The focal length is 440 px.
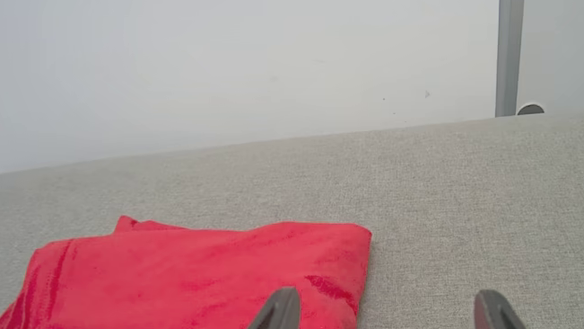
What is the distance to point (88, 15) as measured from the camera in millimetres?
704

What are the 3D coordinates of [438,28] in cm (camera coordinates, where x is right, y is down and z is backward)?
(19.8, -18.4, -60.1)

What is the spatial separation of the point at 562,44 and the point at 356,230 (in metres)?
0.552

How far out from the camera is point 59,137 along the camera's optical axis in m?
0.831

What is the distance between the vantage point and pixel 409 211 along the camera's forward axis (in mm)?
329

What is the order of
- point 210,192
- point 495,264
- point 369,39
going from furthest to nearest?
point 369,39
point 210,192
point 495,264

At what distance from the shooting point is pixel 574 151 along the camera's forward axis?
35.6 cm

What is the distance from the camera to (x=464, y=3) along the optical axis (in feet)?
1.890

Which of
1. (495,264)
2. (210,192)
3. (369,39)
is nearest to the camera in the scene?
(495,264)

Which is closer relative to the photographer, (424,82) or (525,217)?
(525,217)

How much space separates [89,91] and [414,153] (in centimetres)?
56.0

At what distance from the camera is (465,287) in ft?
0.839

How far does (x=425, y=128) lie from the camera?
0.467 m

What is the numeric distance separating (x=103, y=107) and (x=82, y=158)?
0.120 metres

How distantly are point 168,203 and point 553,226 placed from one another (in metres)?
0.322

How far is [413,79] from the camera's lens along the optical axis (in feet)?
2.115

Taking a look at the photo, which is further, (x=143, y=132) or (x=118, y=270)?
(x=143, y=132)

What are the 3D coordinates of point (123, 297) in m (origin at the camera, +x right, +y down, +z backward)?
(-0.098, 0.079, -0.275)

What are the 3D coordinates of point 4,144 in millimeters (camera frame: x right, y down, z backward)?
(-484, -29, -861)

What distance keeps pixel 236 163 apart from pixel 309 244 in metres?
0.208

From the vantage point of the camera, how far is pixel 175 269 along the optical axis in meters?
0.284

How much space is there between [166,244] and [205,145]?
48.0cm

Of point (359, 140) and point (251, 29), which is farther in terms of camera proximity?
point (251, 29)
